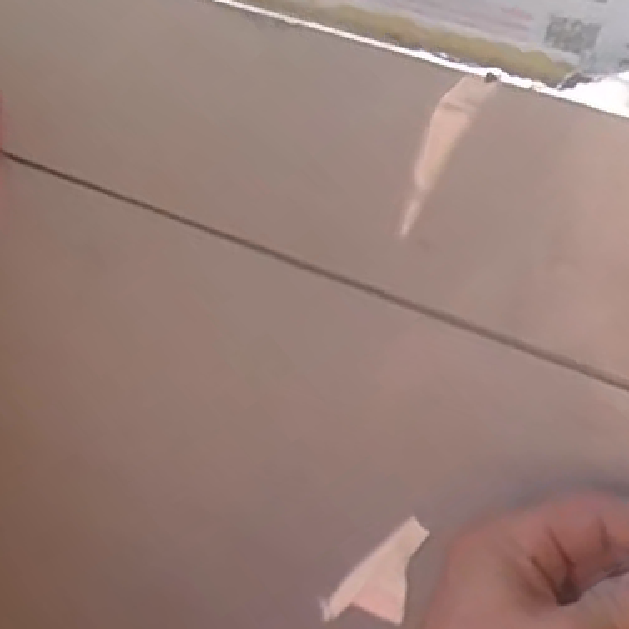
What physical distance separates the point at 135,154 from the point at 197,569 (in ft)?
0.781

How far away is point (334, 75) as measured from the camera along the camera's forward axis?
1.763 ft

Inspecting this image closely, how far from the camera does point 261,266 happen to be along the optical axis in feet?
1.654

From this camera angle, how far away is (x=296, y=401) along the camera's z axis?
55.1 cm

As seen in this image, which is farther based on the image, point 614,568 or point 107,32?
point 107,32

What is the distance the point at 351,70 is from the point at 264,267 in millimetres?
118

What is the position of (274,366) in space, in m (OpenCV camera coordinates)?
(-0.021, 0.027, 0.538)

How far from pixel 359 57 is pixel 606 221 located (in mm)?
272

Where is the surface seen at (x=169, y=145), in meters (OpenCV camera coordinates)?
(-0.077, -0.089, 0.544)

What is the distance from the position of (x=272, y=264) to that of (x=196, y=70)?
0.100 meters

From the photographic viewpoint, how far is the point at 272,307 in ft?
1.705

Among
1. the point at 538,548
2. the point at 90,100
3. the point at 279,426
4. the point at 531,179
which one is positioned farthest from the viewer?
the point at 531,179

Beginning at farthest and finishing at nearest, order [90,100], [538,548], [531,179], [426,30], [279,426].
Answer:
[531,179] > [279,426] > [90,100] > [426,30] > [538,548]

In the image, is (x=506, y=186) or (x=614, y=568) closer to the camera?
(x=614, y=568)

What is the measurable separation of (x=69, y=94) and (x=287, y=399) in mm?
192

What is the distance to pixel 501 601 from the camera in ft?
1.233

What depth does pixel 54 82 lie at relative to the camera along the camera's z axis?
482 mm

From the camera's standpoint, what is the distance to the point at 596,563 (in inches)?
15.47

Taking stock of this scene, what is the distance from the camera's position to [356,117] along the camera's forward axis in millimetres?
574

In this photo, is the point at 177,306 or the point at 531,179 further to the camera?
the point at 531,179

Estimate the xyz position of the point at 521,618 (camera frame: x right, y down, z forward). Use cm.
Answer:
(7.2, 10.6, 37.2)

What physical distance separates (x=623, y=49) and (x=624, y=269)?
0.360 metres

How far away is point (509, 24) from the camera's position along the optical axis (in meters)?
0.427
